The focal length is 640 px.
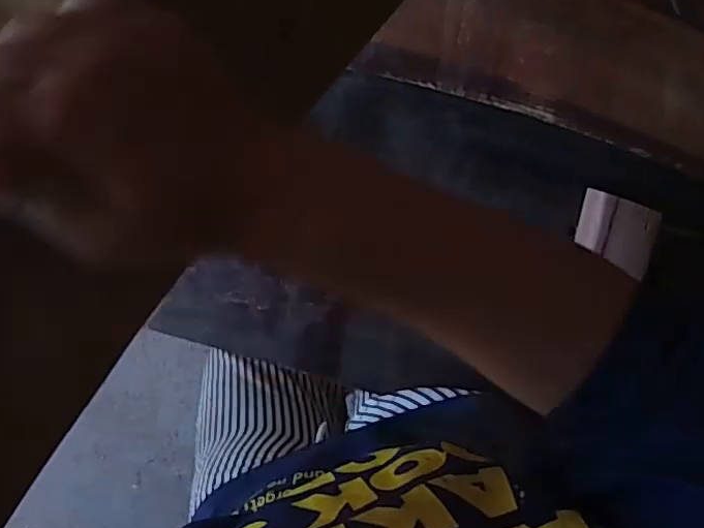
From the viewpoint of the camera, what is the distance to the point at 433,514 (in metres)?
0.24

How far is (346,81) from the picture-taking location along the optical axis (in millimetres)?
515

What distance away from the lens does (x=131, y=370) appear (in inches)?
55.99

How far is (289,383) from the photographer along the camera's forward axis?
26.91 inches

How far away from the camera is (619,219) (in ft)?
1.58

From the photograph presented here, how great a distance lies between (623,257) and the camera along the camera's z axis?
19.13 inches

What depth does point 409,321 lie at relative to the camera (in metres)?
0.28

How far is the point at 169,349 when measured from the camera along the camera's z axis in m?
1.40
